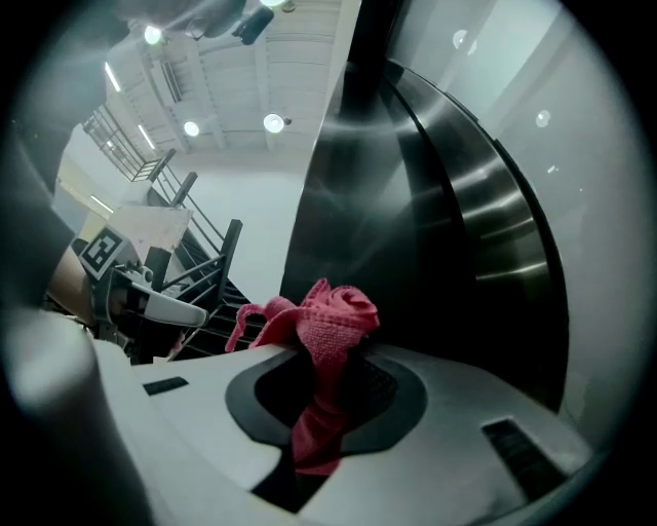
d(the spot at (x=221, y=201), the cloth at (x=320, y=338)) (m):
4.5
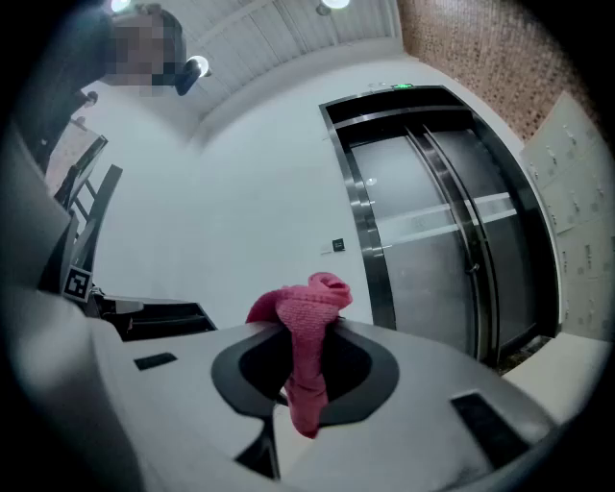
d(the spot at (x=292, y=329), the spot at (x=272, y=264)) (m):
1.2
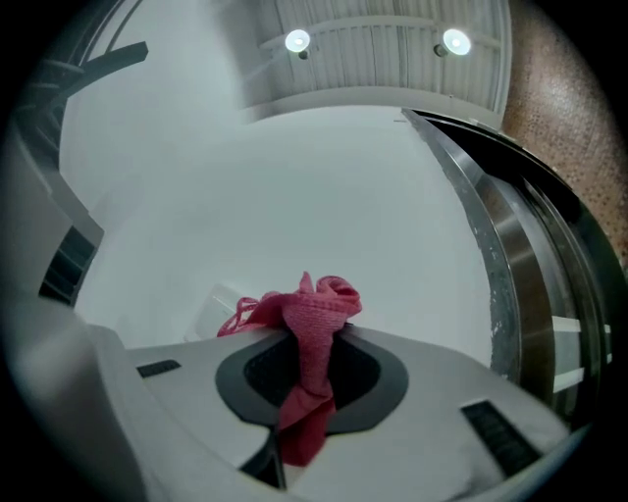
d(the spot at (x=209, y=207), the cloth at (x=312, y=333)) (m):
0.3
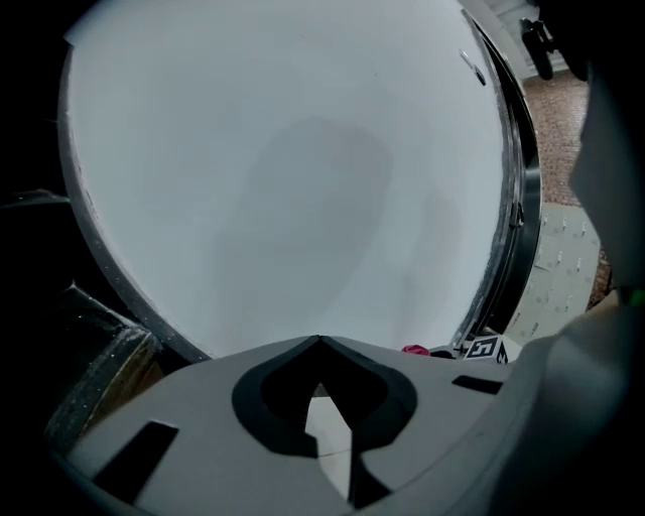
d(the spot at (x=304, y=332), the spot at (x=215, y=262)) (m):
0.2
